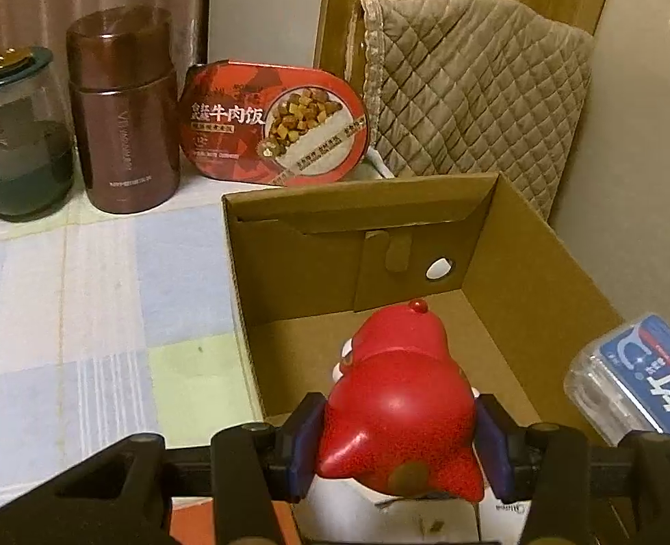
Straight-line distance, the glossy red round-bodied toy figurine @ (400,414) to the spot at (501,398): 0.284 m.
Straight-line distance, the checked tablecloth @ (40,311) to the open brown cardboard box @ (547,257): 0.418 m.
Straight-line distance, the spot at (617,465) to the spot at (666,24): 0.819 m.
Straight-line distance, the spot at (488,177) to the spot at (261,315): 0.209 m.
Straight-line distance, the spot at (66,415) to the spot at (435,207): 0.321 m.
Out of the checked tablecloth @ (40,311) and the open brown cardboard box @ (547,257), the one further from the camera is the checked tablecloth.
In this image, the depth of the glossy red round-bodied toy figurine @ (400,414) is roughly 0.128 m.
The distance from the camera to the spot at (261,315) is 0.410 m.
